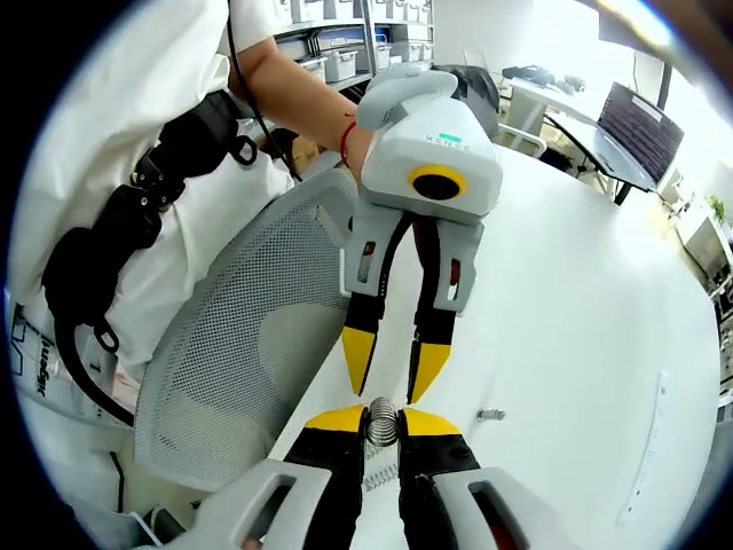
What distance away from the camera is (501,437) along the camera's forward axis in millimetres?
221

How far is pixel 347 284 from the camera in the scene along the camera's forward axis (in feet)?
0.477

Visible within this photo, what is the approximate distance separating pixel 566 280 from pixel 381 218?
34.2 centimetres

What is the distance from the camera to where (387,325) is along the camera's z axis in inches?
11.89

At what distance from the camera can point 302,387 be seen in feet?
1.013

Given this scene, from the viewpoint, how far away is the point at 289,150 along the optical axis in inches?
48.97

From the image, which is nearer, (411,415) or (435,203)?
(411,415)

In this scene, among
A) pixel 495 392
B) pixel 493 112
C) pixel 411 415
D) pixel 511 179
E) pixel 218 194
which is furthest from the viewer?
pixel 493 112

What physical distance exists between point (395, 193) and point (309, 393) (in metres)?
0.247

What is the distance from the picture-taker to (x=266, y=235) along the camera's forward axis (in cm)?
24.4

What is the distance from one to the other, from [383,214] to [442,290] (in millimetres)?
59

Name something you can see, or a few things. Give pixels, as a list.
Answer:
- grey mesh chair [253,344]

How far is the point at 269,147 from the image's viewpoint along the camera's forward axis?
1206mm

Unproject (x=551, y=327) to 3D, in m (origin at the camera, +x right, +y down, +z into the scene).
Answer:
(0.242, 0.049, 0.275)

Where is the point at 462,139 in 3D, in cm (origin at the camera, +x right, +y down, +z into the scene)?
(3.5, -6.4, 8.3)

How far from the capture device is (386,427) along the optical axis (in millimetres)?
102

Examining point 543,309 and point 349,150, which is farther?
point 543,309

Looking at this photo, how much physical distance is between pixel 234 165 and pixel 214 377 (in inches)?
8.80
